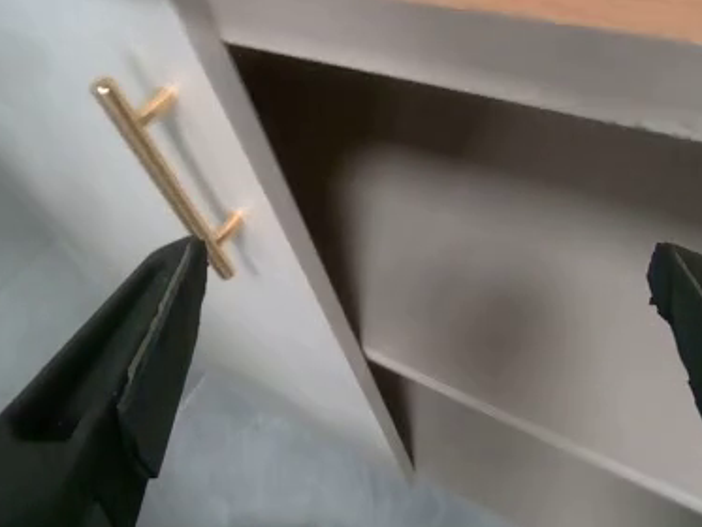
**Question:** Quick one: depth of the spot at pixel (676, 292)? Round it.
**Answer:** 11 cm.

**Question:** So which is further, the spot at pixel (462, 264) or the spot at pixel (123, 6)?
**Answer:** The spot at pixel (462, 264).

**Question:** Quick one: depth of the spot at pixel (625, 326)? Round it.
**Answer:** 46 cm.

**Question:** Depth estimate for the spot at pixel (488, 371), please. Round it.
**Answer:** 46 cm.

